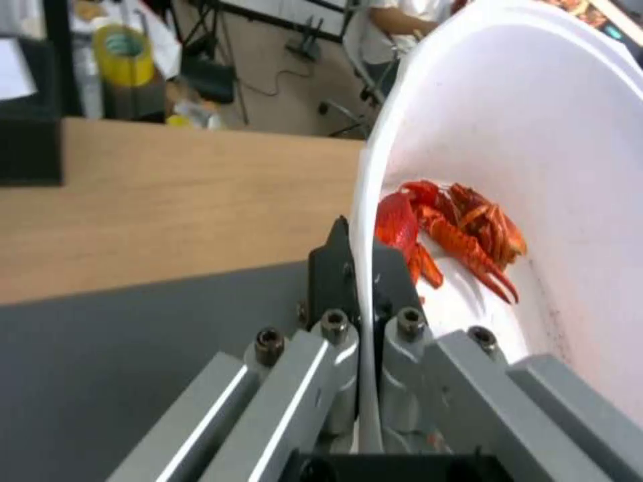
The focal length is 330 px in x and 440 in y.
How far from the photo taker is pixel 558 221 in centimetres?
20.1

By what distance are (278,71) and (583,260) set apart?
2.535 metres

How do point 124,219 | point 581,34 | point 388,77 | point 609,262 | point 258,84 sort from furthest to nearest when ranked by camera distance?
point 258,84 > point 388,77 > point 124,219 > point 609,262 > point 581,34

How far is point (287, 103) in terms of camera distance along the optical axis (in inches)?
90.83

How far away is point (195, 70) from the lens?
186.6 centimetres

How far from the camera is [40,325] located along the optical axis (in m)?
0.358

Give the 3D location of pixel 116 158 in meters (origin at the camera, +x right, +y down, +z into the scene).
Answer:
(-0.324, -0.100, 0.511)

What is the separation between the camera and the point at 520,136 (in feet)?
0.634

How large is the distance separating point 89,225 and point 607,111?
0.539 m

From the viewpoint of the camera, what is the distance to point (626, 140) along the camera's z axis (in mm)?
173

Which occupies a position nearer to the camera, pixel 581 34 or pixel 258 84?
pixel 581 34

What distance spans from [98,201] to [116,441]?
25.8cm

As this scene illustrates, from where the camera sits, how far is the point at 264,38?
2658mm

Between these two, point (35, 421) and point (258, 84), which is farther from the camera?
point (258, 84)

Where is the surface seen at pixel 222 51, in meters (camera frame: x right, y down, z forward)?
(-0.688, -0.996, 2.258)

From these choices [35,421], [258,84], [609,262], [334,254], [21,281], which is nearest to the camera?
[334,254]

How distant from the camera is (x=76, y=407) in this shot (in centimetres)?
33.6

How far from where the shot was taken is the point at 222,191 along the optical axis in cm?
57.0

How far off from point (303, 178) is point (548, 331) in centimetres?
52.7

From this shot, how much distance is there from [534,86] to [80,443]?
0.442 m

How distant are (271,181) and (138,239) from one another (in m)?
0.256

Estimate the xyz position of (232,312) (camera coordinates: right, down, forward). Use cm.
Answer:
(-12.6, 7.5, 46.3)

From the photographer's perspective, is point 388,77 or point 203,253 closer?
point 203,253
